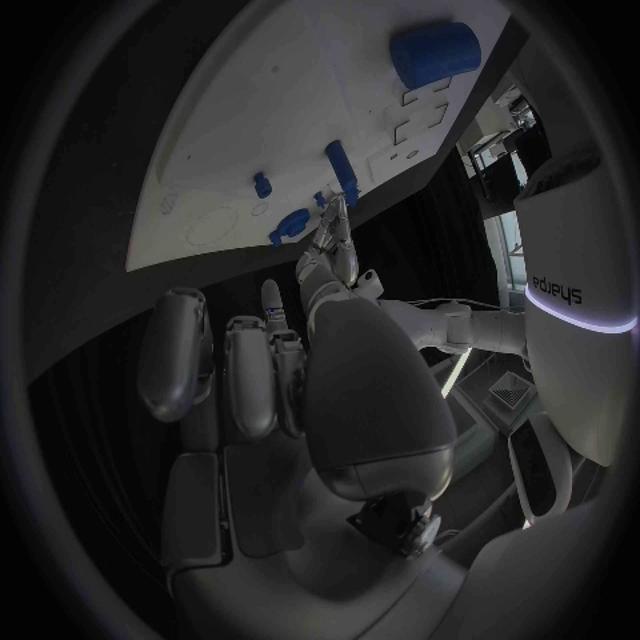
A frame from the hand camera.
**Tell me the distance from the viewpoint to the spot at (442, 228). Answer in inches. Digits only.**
43.9

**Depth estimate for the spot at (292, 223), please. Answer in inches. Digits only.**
11.0

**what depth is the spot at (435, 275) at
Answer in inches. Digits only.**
46.6

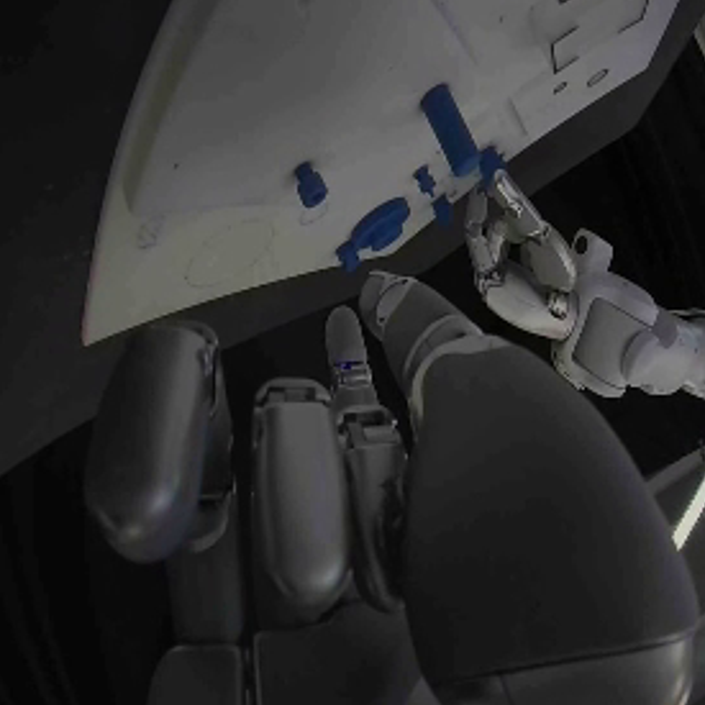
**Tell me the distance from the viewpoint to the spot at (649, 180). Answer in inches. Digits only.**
36.7

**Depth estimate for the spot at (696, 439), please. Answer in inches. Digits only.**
35.4

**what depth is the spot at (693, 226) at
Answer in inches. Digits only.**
33.9

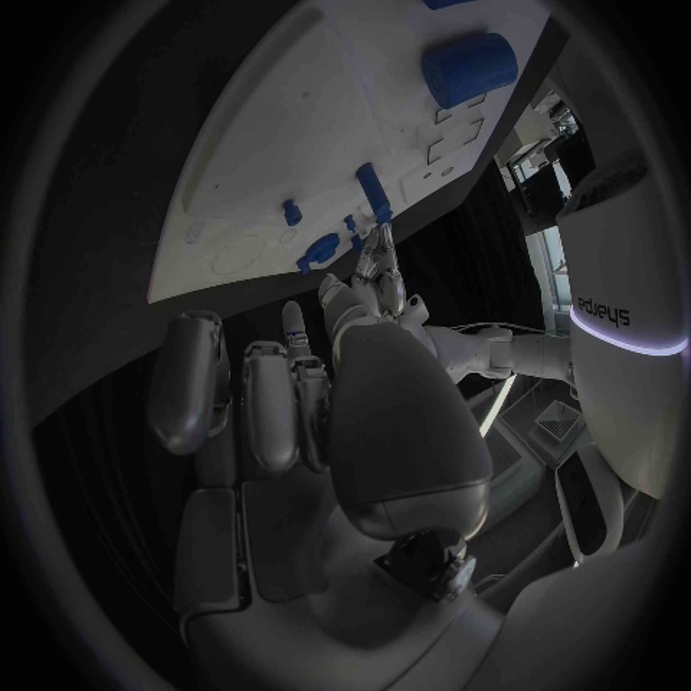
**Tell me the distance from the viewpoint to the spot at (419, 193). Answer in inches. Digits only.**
11.5

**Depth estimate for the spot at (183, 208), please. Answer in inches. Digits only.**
3.2

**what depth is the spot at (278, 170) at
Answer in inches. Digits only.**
3.9

